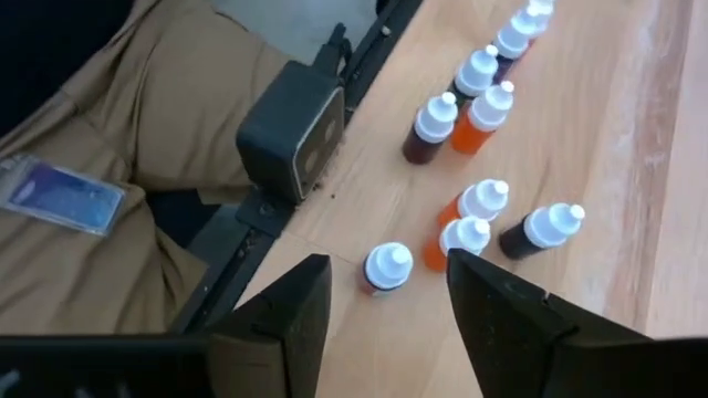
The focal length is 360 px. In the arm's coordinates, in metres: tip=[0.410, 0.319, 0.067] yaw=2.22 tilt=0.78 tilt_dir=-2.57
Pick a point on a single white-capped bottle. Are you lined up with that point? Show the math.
Single white-capped bottle: at (387, 268)
Where the gripper would land if it went straight down: (376, 283)
Error right in the image: about 0.003 m
Error up in the image: about 0.004 m
Image right, in the arm's axes = (cos(yaw), sin(yaw)) = (cos(2.22), sin(2.22)) = (-0.605, 0.797)
Image up, in the arm's axes = (-sin(yaw), cos(yaw)) = (-0.797, -0.605)
Move = error right * image right + error up * image up = 0.003 * (-0.605, 0.797) + 0.004 * (-0.797, -0.605) = (-0.005, 0.000) m
Target = tip + move = (0.410, 0.319) + (-0.005, 0.000) = (0.405, 0.319) m
Length of the move = sqrt((-0.005)^2 + 0.000^2) = 0.005 m
Lined up (within 0.02 m)? 0.005 < 0.02, so yes
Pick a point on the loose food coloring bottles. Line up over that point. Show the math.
Loose food coloring bottles: at (483, 199)
Where the gripper would land if it went straight down: (376, 283)
Error right in the image: about 0.045 m
Error up in the image: about 0.033 m
Image right, in the arm's axes = (cos(yaw), sin(yaw)) = (cos(2.22), sin(2.22)) = (-0.605, 0.797)
Image up, in the arm's axes = (-sin(yaw), cos(yaw)) = (-0.797, -0.605)
Move = error right * image right + error up * image up = 0.045 * (-0.605, 0.797) + 0.033 * (-0.797, -0.605) = (-0.054, 0.016) m
Target = tip + move = (0.410, 0.319) + (-0.054, 0.016) = (0.356, 0.335) m
Length of the move = sqrt((-0.054)^2 + 0.016^2) = 0.056 m
Already lined up (within 0.02 m)? 0.056 >= 0.02, so no
